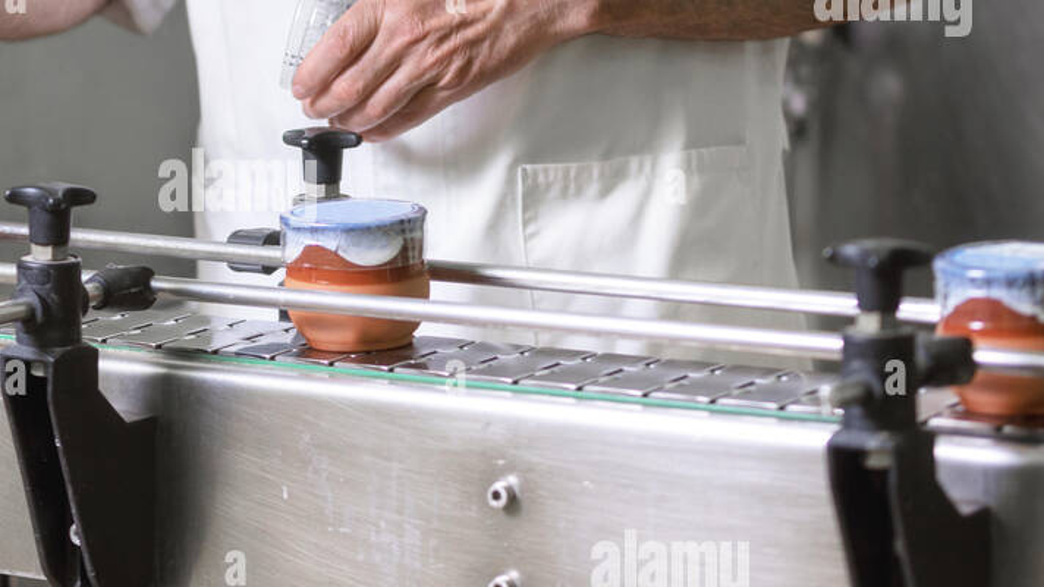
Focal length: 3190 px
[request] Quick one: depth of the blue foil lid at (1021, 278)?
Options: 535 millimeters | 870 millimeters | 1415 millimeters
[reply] 1415 millimeters
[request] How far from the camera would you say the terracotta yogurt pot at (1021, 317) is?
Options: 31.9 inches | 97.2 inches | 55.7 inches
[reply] 55.7 inches
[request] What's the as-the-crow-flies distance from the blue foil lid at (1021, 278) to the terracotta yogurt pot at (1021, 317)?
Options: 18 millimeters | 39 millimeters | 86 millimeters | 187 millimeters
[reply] 18 millimeters
